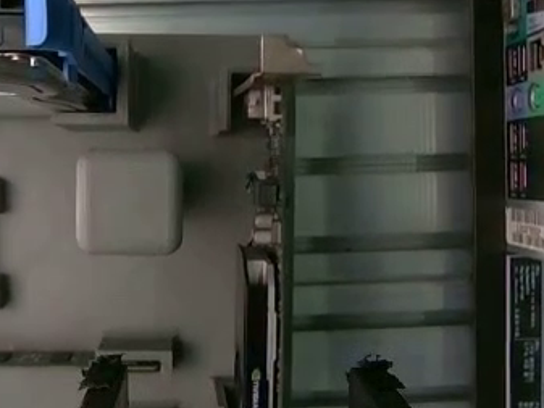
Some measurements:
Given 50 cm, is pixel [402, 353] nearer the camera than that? Yes
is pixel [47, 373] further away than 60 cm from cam No
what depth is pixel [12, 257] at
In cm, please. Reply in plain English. 30 cm, roughly.
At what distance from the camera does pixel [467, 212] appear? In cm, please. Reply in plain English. About 33 cm from the camera.
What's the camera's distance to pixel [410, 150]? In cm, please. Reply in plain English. Somewhere near 33 cm.
